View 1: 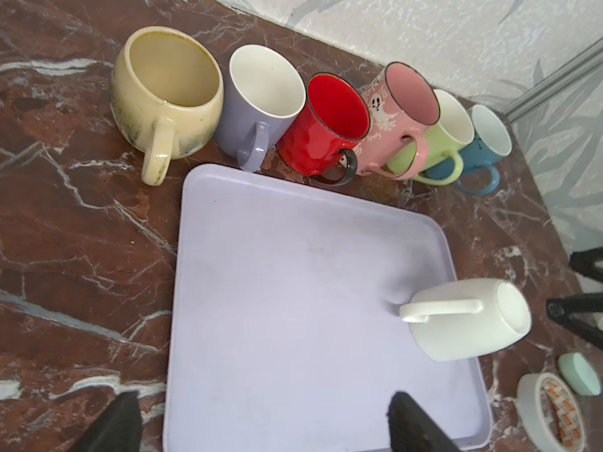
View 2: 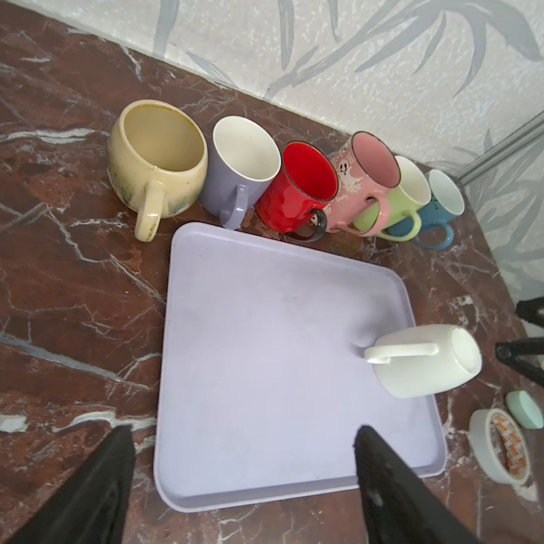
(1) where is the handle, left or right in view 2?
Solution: left
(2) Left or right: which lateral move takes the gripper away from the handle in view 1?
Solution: right
